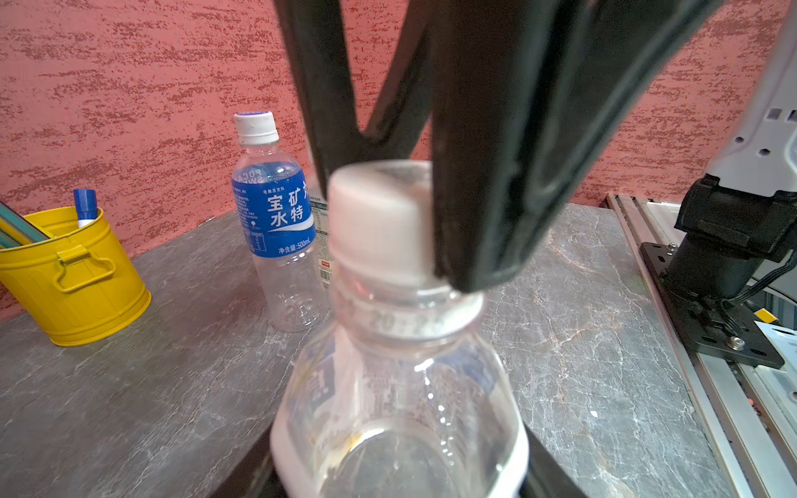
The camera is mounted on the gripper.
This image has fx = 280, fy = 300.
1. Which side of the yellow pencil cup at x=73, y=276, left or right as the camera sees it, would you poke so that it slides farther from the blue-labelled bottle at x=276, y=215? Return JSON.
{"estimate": "right"}
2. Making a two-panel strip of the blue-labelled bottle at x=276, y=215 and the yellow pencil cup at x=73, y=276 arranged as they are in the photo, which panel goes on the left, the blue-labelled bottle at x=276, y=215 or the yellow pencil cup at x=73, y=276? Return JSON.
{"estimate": "the yellow pencil cup"}
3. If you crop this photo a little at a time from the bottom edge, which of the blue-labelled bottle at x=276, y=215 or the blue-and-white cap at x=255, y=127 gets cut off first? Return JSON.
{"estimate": "the blue-labelled bottle"}
